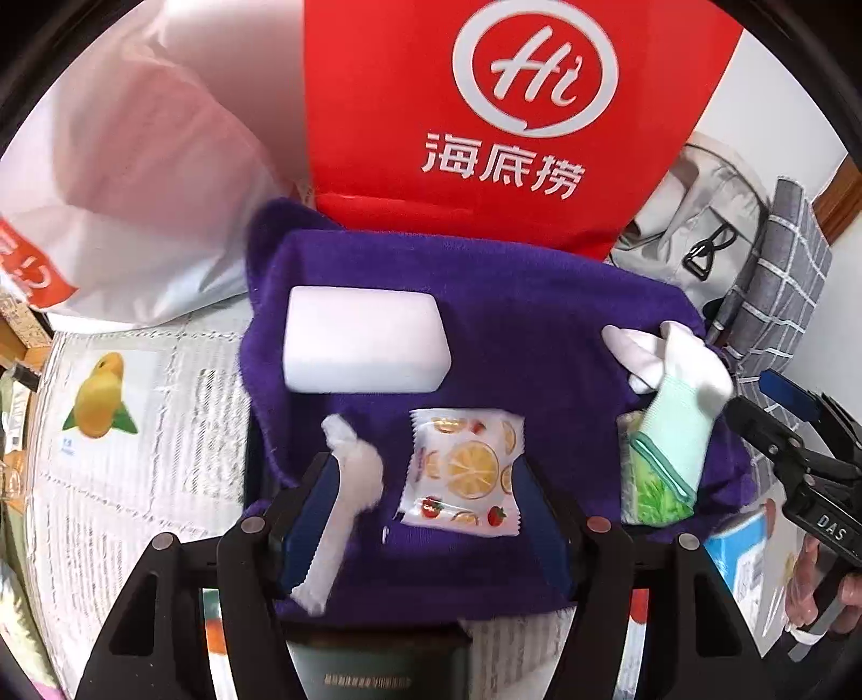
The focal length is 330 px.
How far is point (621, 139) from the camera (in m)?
0.13
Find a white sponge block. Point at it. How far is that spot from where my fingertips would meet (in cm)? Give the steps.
Where the fingertips would meet: at (425, 460), depth ≈ 13.1 cm
White sponge block: at (366, 344), depth ≈ 15.7 cm
Forward = object depth − fingertip depth = 15.7 − 13.1 = 2.6 cm
Right of the fingertips ≈ -2.8 cm
Down from the fingertips ≈ -4.9 cm
Straight-line distance = √(forward² + right² + down²) = √(2.6² + (-2.8)² + (-4.9)²) = 6.2 cm
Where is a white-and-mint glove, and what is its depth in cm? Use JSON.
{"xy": [679, 398], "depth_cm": 16.9}
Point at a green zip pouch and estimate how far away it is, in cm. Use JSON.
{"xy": [652, 484], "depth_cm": 16.5}
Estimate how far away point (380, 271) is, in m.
0.20
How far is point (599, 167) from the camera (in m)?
0.15
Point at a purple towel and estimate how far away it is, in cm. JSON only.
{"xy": [539, 322], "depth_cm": 22.3}
